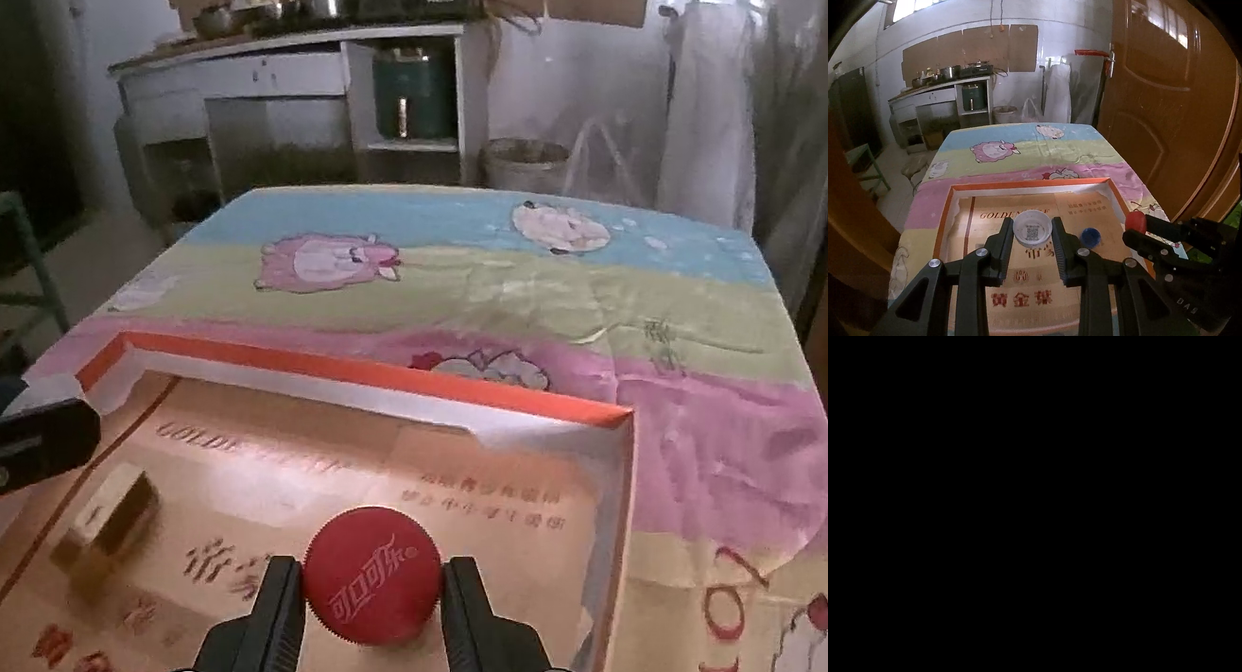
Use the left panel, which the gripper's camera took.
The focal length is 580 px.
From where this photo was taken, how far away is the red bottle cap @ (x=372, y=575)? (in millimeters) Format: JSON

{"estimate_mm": 106}

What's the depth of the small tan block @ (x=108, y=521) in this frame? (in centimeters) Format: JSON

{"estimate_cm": 22.4}

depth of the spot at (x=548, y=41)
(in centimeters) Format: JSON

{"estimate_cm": 175.3}

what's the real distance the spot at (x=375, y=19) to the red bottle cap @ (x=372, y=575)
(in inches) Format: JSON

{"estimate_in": 63.9}

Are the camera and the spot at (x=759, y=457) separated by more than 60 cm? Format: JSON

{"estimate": false}

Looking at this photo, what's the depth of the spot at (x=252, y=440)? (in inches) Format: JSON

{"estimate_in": 11.4}

